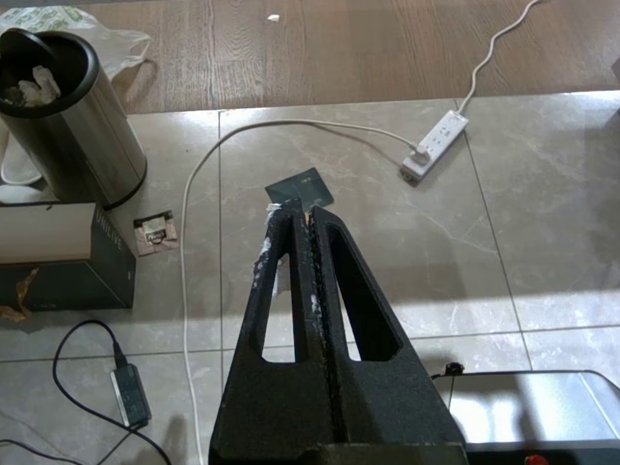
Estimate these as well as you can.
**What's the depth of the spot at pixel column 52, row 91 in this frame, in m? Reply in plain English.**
Close to 0.858 meters.

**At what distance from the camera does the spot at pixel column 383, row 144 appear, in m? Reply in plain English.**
That's 1.203 meters.

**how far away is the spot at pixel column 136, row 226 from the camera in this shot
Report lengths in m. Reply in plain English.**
About 1.064 meters.

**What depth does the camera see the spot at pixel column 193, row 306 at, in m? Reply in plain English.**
Somewhere near 0.990 meters.

